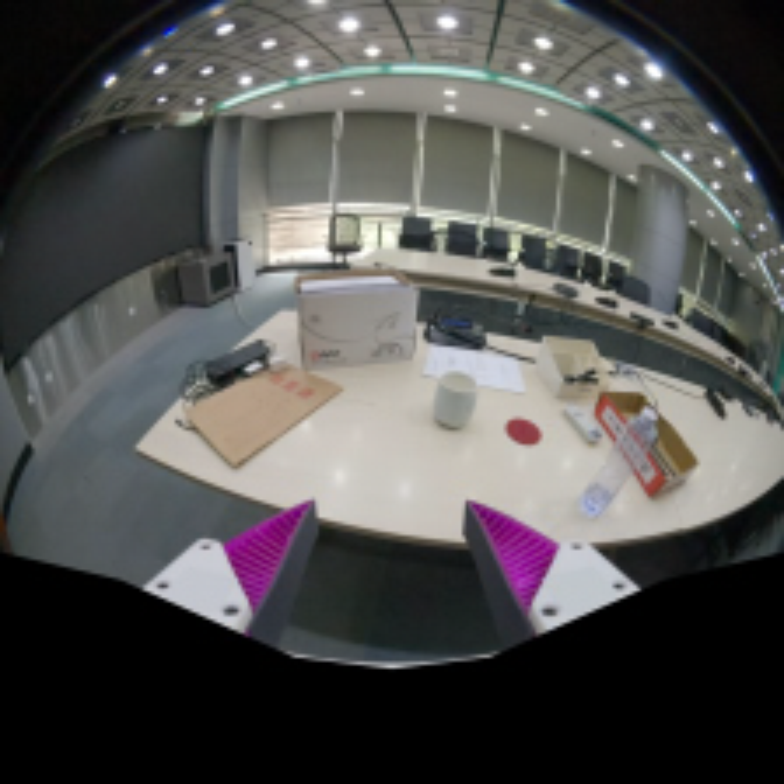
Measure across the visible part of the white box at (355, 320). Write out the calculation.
True size ≈ 30.9 cm
Opposite edges: (299, 320), (414, 320)
Size in pixels = 414 − 299 = 115 px
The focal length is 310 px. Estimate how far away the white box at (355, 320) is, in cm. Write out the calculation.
Depth = focal length × true size / size in pixels = 310 × 30.9 / 115 = 83.3 cm
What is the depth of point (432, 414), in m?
0.70
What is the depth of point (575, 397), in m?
0.79
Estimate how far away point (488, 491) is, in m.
0.53
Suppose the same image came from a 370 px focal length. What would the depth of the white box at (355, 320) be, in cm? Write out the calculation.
Depth = focal length × true size / size in pixels = 370 × 30.9 / 115 = 99.4 cm
